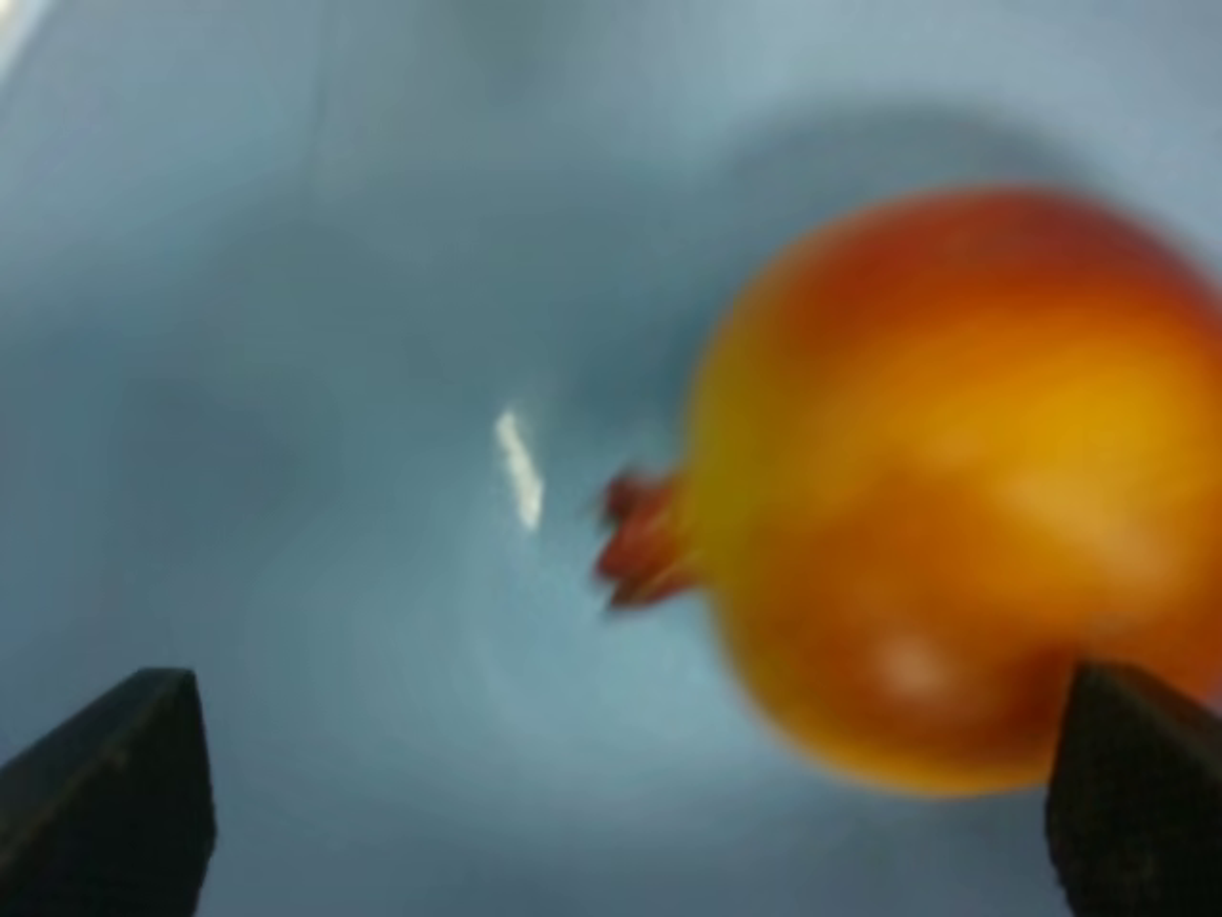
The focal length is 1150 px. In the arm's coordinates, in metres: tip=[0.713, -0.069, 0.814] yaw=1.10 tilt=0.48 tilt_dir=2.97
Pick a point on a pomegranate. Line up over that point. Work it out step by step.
Pomegranate: at (955, 497)
Spot straight below the gripper: (704, 670)
Offset right in the image ~ 0.033 m
Offset up in the image ~ 0.027 m
Image right, in the arm's axes = (cos(yaw), sin(yaw)) = (cos(1.10), sin(1.10)) = (0.454, 0.891)
Image up, in the arm's axes = (-sin(yaw), cos(yaw)) = (-0.891, 0.454)
Move = offset right * image right + offset up * image up = 0.033 * (0.454, 0.891) + 0.027 * (-0.891, 0.454) = (-0.009, 0.042) m
New position = tip + move = (0.713, -0.069) + (-0.009, 0.042) = (0.704, -0.027) m
Length of the move = sqrt((-0.009)**2 + 0.042**2) = 0.043 m
Lined up to begin with (within 0.02 m)? 0.043 >= 0.02, so no
